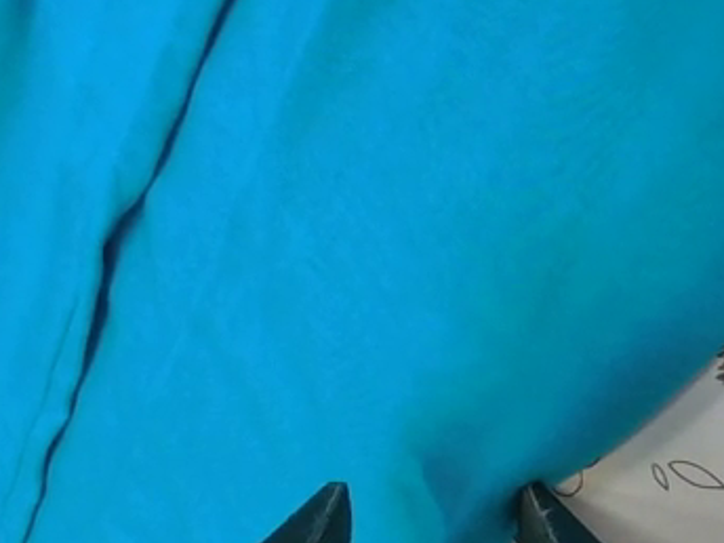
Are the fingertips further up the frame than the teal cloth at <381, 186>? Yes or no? No
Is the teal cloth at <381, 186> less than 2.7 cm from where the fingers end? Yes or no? No
